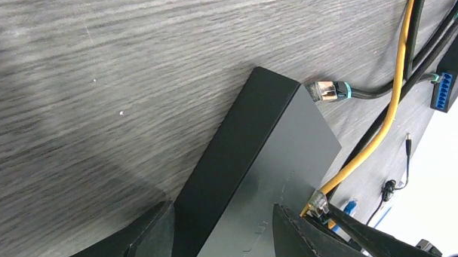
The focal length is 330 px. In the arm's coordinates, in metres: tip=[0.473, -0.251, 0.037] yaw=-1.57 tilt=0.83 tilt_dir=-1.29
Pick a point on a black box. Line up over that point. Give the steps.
Black box: at (266, 160)
Spot straight below the gripper: (220, 206)
Offset right in the picture ≈ 0.025 m
Offset up in the picture ≈ 0.016 m
Picture right, in the arm's axes = (cos(yaw), sin(yaw)) = (cos(-1.57), sin(-1.57)) = (0.001, -1.000)
Picture up, in the arm's axes = (-sin(yaw), cos(yaw)) = (1.000, 0.001)
Move = offset right × picture right + offset up × picture up = 0.025 × (0.001, -1.000) + 0.016 × (1.000, 0.001) = (0.016, -0.025) m
New position = tip + move = (0.473, -0.251) + (0.016, -0.025) = (0.489, -0.276) m
Distance to move = √(0.016² + (-0.025)²) = 0.030 m
Already lined up (within 0.02 m)? 0.030 ≥ 0.02, so no
